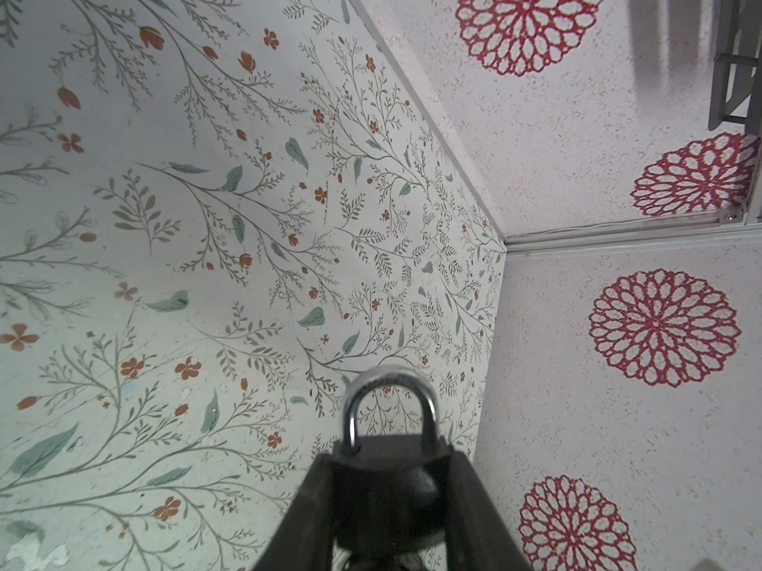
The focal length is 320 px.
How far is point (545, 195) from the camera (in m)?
0.66
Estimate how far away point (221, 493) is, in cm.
27.0
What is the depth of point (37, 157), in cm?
19.4
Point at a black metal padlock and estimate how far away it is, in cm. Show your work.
Position in the image: (389, 473)
Endpoints: (331, 462), (448, 462)
Apparent size = 448 - 331 = 117 px
Real size ≈ 3.0 cm
Distance = focal length * real size / apparent size = 320 * 3.0 / 117 = 8.2 cm
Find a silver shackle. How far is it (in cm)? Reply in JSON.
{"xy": [377, 377], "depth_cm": 8.3}
